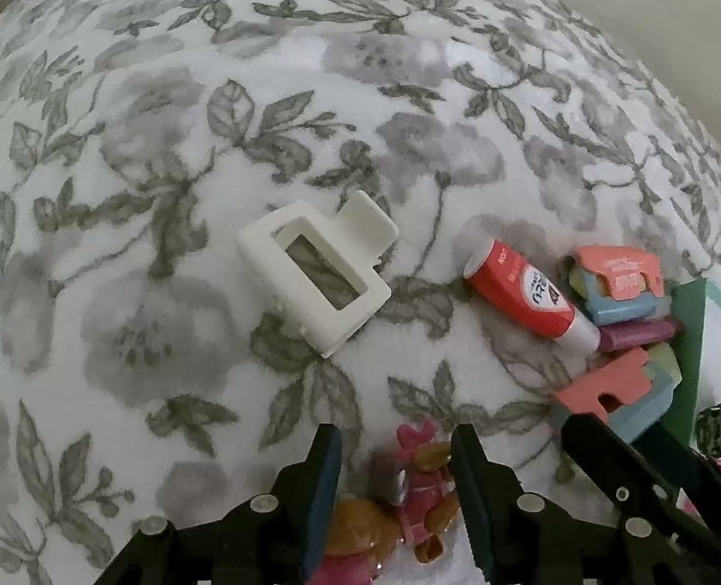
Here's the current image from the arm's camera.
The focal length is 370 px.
how far away is the small doll @ (413, 493) from the camera in this shot
I need it in centimetres. Round it. -> 12
distance from the spot at pixel (493, 66) to the small doll @ (413, 493)? I need it in centimetres. Round it. -> 25
Range to the spot at pixel (493, 66)? I need it in centimetres. Round it. -> 20
In three-dimensional space, how far apart are the spot at pixel (79, 329) and the spot at pixel (390, 358)? I need it in centimetres. Round it. -> 14
Is it the spot at pixel (560, 228) or the spot at pixel (390, 358) that's farther from the camera? -> spot at pixel (560, 228)
the spot at pixel (497, 142) or the spot at pixel (203, 460) nearer to camera -> spot at pixel (203, 460)
